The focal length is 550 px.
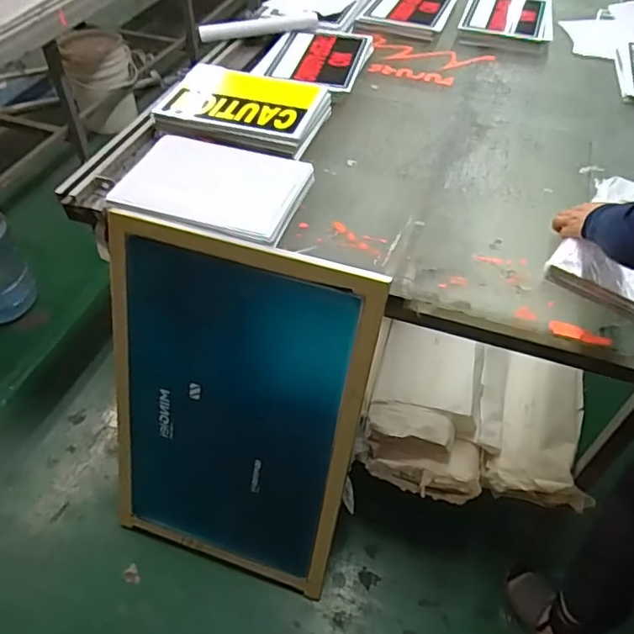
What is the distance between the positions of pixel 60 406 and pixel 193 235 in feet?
3.22

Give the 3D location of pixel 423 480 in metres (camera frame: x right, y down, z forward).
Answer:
(0.250, 0.384, 1.289)

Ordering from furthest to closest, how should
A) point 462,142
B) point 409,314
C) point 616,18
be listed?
point 616,18, point 462,142, point 409,314

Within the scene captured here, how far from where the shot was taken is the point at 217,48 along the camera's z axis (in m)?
1.60

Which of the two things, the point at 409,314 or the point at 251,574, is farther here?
the point at 251,574

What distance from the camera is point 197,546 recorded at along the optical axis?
1.45 m

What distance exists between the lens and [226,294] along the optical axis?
44.32 inches

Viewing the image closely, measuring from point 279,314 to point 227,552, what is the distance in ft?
2.32

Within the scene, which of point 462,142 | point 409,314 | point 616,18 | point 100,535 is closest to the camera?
point 409,314

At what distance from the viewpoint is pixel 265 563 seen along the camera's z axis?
4.593ft

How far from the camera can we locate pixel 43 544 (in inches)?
57.78

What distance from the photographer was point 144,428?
1.31 metres

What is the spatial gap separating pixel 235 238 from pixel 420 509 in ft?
3.06

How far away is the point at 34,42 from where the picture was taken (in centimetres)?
181.4

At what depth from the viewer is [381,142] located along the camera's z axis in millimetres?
1328

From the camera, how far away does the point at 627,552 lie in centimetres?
89.0

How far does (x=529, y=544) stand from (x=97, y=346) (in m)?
1.44

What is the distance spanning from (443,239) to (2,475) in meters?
1.42

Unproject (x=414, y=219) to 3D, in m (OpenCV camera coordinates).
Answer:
(0.204, -0.204, 1.149)

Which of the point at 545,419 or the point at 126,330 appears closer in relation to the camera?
the point at 126,330

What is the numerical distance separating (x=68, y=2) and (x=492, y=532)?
2.17m

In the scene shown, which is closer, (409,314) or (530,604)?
(409,314)

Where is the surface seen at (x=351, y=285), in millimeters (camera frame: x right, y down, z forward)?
(63, -58, 1009)
